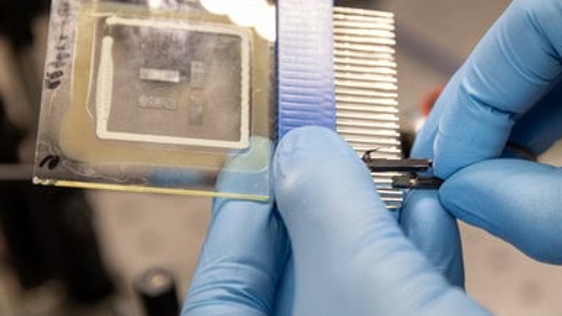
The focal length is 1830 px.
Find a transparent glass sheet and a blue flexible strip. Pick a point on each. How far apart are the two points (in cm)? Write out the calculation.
Transparent glass sheet: pixel (157, 92), depth: about 41.3 cm
Blue flexible strip: pixel (306, 56), depth: about 42.3 cm
Gap across the image: about 3.4 cm
Depth gap = 42.3 - 41.3 = 1.0 cm
Straight-line distance = sqrt(gap across the image^2 + depth gap^2) = sqrt(3.4^2 + 1.0^2) = 3.5 cm
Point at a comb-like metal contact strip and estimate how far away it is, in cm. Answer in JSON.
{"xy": [368, 89], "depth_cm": 43.1}
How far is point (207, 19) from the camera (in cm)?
42.4
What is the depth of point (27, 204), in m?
0.57
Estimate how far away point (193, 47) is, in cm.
42.0
